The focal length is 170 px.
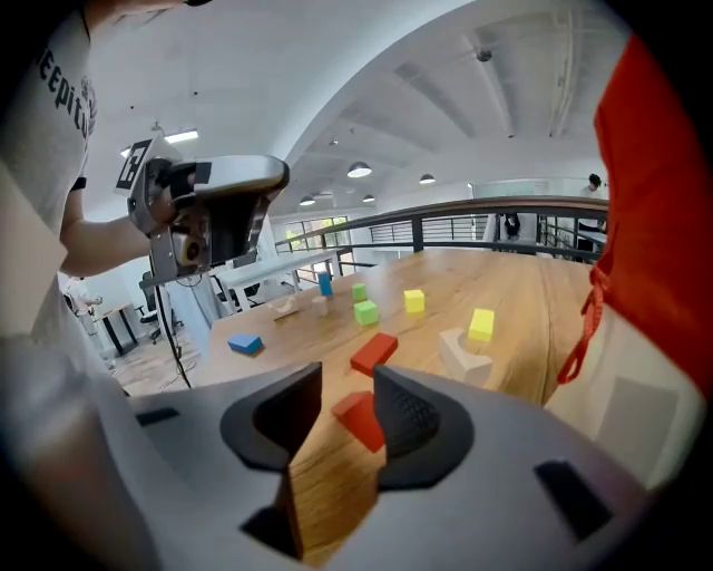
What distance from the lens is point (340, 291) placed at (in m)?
0.448

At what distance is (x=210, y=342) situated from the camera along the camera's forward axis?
275 mm

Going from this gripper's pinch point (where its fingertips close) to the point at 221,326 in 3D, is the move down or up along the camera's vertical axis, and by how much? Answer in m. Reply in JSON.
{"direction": "down", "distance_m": 0.050}

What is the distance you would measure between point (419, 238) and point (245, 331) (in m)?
1.066

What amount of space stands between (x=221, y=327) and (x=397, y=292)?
0.425 m

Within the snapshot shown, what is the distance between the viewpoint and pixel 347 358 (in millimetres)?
203

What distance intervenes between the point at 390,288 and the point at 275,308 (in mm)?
273

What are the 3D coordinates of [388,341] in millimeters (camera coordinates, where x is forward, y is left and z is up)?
(198, -51, -72)

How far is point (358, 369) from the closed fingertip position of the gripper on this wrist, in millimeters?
87

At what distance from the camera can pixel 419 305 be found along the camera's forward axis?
10.83 inches

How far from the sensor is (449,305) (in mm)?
279

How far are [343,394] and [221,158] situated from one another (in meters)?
0.241

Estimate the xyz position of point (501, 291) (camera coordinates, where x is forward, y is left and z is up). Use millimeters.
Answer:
(278, -322, -16)

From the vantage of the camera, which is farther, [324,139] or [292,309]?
[324,139]

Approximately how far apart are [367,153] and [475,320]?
561.4 centimetres

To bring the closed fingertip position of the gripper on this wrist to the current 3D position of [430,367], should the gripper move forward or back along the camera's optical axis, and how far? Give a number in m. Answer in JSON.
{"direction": "forward", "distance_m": 0.057}

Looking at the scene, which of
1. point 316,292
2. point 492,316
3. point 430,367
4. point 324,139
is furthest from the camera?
point 324,139

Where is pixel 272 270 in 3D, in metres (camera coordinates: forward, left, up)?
(1.182, 0.553, 0.099)

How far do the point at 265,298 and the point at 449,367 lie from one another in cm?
331.2

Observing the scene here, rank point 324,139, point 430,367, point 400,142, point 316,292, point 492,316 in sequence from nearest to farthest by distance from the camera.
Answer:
point 430,367
point 492,316
point 316,292
point 324,139
point 400,142

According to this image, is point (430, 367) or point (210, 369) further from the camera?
point (210, 369)

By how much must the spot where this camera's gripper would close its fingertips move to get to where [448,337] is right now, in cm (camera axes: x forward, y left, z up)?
(5.5, -11.7, -0.5)

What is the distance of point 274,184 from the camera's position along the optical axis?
0.124 m

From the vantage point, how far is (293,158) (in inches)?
79.28

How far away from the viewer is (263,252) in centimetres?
348.6

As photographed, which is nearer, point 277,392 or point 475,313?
point 277,392

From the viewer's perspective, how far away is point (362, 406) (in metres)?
0.117
